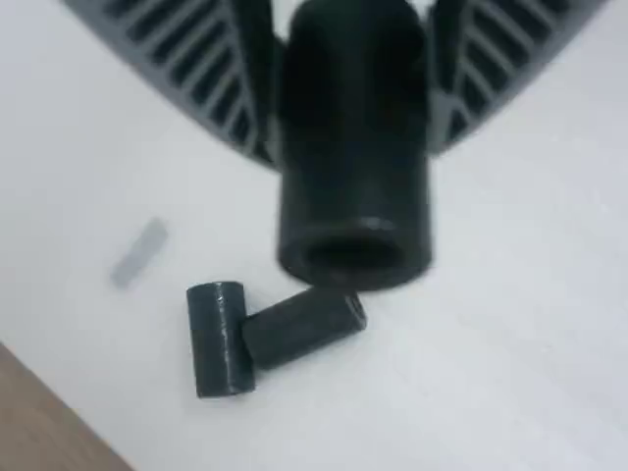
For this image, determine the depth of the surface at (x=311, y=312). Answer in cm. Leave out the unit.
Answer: 24.9
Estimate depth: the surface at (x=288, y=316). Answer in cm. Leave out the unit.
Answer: 25.0
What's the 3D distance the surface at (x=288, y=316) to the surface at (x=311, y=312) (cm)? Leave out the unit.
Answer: 1.3
